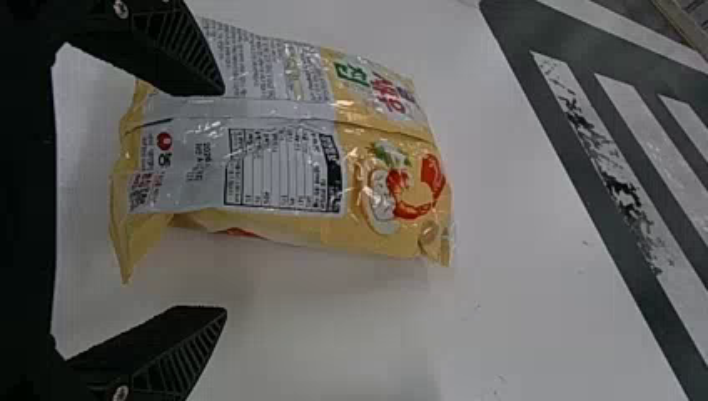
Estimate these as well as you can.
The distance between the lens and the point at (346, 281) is 25.4 cm.
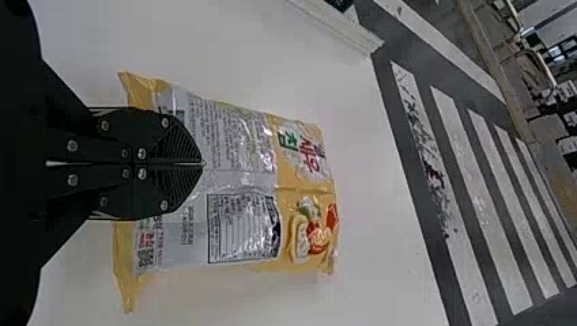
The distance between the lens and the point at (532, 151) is 531.1 cm.
